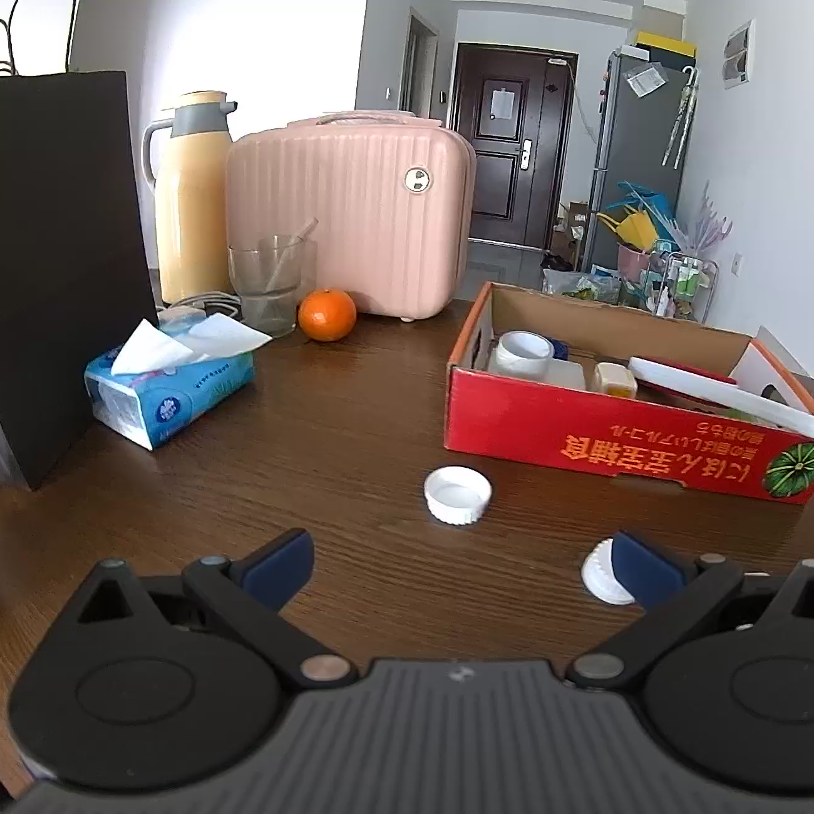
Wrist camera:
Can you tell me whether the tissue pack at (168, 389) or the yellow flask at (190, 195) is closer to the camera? The tissue pack
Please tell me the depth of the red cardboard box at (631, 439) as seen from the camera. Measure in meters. 0.328 meters
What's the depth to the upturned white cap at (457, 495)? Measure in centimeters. 30.6 centimeters
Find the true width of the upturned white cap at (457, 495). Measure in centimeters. 4.4 centimeters
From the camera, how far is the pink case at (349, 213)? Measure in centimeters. 49.4 centimeters
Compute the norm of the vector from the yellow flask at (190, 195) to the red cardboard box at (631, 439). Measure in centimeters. 62.6 centimeters
